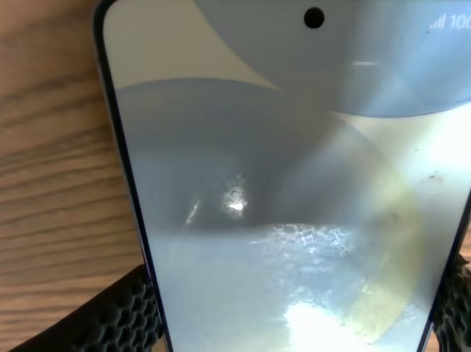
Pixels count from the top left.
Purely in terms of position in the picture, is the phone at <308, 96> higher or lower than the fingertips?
higher
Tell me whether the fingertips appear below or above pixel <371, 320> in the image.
above
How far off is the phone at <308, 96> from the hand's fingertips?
approx 2.1 in
